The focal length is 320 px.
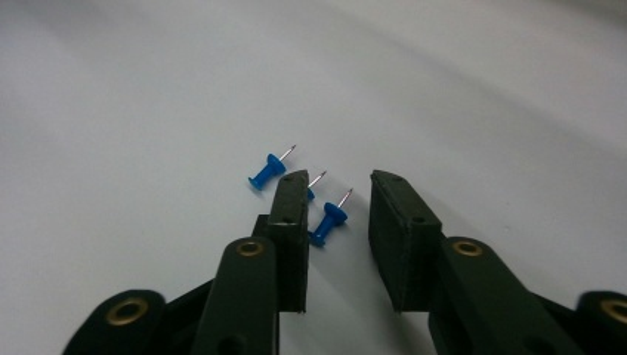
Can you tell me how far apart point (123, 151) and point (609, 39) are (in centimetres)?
22.6

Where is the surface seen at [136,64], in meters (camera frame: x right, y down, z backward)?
(-0.090, -0.058, -0.164)

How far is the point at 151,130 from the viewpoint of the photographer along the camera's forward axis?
14.0cm

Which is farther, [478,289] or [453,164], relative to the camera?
[453,164]

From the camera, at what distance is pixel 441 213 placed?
4.37 inches

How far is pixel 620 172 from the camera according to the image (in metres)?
0.114

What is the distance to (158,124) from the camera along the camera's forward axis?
0.141 meters

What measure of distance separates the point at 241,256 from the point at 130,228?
0.074 metres

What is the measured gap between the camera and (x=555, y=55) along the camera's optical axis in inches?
5.78

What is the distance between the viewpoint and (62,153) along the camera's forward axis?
0.136 m

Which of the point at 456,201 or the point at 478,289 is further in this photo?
the point at 456,201

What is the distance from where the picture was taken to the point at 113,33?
0.179 meters

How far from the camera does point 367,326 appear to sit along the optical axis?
0.095 meters

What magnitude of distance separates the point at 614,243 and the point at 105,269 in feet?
0.548

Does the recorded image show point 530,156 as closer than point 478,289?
No

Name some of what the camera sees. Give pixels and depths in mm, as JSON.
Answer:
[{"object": "blue plastic pushpin", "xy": [326, 221], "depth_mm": 111}]

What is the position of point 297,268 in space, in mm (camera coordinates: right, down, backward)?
(-3, 20, -72)

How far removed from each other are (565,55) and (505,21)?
33mm
